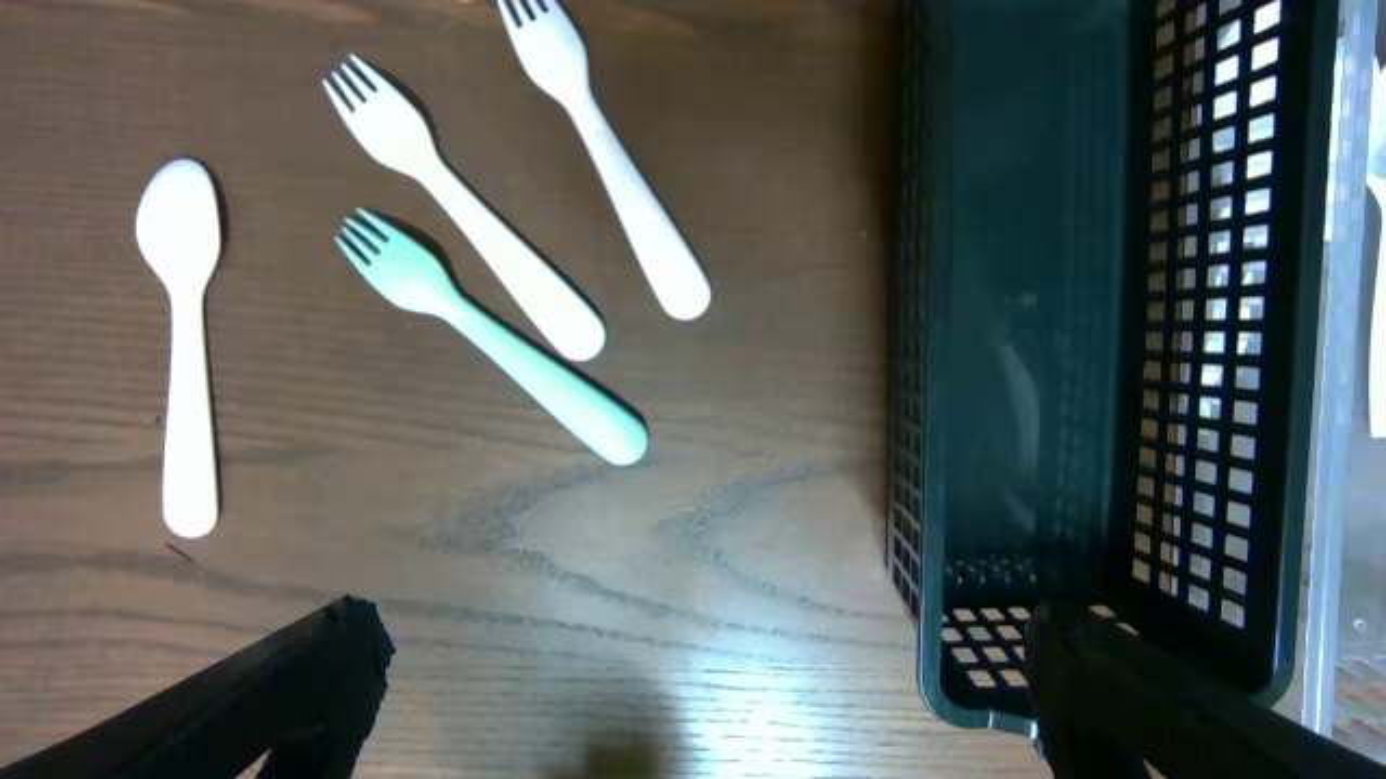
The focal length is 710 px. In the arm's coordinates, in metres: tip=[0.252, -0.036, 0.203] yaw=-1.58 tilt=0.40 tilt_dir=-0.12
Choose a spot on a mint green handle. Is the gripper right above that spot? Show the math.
Mint green handle: at (609, 429)
Going straight down, the gripper lands at: (673, 436)
Offset right in the image ≈ -0.028 m
Offset up in the image ≈ 0.004 m
Image right, in the arm's axes = (cos(yaw), sin(yaw)) = (cos(-1.58), sin(-1.58)) = (-0.009, -1.000)
Image up, in the arm's axes = (-sin(yaw), cos(yaw)) = (1.000, -0.009)
Move = offset right * image right + offset up * image up = -0.028 * (-0.009, -1.000) + 0.004 * (1.000, -0.009) = (0.004, 0.028) m
Goal = tip + move = (0.252, -0.036) + (0.004, 0.028) = (0.256, -0.008) m
Distance to move = sqrt(0.004^2 + 0.028^2) = 0.028 m
Lined up (within 0.02 m)? 0.028 >= 0.02, so no
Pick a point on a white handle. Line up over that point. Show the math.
White handle: at (542, 291)
Going straight down, the gripper lands at: (673, 436)
Offset right in the image ≈ -0.057 m
Offset up in the image ≈ 0.062 m
Image right, in the arm's axes = (cos(yaw), sin(yaw)) = (cos(-1.58), sin(-1.58)) = (-0.009, -1.000)
Image up, in the arm's axes = (-sin(yaw), cos(yaw)) = (1.000, -0.009)
Move = offset right * image right + offset up * image up = -0.057 * (-0.009, -1.000) + 0.062 * (1.000, -0.009) = (0.063, 0.056) m
Goal = tip + move = (0.252, -0.036) + (0.063, 0.056) = (0.315, 0.020) m
Distance to move = sqrt(0.063^2 + 0.056^2) = 0.084 m
Lined up before the move (within 0.02 m)? 0.084 >= 0.02, so no
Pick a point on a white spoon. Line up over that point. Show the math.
White spoon: at (180, 217)
Going straight down, the gripper lands at: (673, 436)
Offset right in the image ≈ -0.207 m
Offset up in the image ≈ 0.092 m
Image right, in the arm's axes = (cos(yaw), sin(yaw)) = (cos(-1.58), sin(-1.58)) = (-0.009, -1.000)
Image up, in the arm's axes = (-sin(yaw), cos(yaw)) = (1.000, -0.009)
Move = offset right * image right + offset up * image up = -0.207 * (-0.009, -1.000) + 0.092 * (1.000, -0.009) = (0.094, 0.206) m
Goal = tip + move = (0.252, -0.036) + (0.094, 0.206) = (0.346, 0.170) m
Distance to move = sqrt(0.094^2 + 0.206^2) = 0.226 m
Lined up before the move (within 0.02 m)? 0.226 >= 0.02, so no
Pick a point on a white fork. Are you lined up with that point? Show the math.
White fork: at (386, 126)
Going straight down, the gripper lands at: (673, 436)
Offset right in the image ≈ -0.120 m
Offset up in the image ≈ 0.130 m
Image right, in the arm's axes = (cos(yaw), sin(yaw)) = (cos(-1.58), sin(-1.58)) = (-0.009, -1.000)
Image up, in the arm's axes = (-sin(yaw), cos(yaw)) = (1.000, -0.009)
Move = offset right * image right + offset up * image up = -0.120 * (-0.009, -1.000) + 0.130 * (1.000, -0.009) = (0.131, 0.119) m
Goal = tip + move = (0.252, -0.036) + (0.131, 0.119) = (0.383, 0.083) m
Distance to move = sqrt(0.131^2 + 0.119^2) = 0.177 m
Lined up (within 0.02 m)? 0.177 >= 0.02, so no
